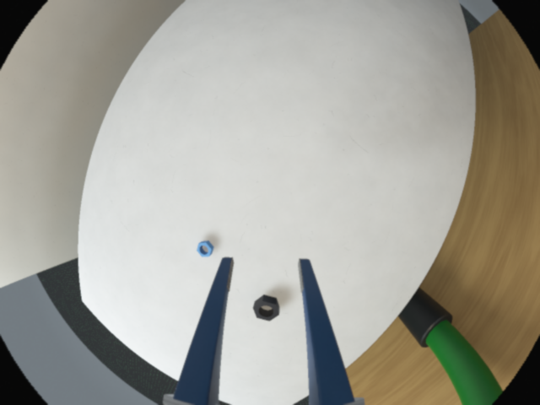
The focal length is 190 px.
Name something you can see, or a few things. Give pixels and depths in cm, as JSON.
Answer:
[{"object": "nut", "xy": [267, 312], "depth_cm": 23.1}]

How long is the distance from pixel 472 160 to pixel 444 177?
1.145 ft

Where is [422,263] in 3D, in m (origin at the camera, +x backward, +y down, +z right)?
(-0.212, 0.095, 0.237)

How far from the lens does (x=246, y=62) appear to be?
209 millimetres

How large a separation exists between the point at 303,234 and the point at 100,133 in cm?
41.0

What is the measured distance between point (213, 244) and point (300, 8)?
40.6 cm

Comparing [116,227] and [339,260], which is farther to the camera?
[116,227]

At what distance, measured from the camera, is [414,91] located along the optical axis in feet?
0.622

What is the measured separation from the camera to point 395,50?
0.603ft

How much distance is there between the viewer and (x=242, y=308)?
24.1 centimetres

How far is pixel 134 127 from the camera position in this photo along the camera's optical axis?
0.762 ft

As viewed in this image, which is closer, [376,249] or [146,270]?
[376,249]

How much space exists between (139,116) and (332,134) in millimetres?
296

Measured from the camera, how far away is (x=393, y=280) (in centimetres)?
21.8

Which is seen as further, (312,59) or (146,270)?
(146,270)

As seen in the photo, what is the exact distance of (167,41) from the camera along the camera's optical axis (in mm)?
214

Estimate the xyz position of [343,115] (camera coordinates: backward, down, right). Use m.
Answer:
(-0.206, -0.111, 0.093)

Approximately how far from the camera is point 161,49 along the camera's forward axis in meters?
0.216
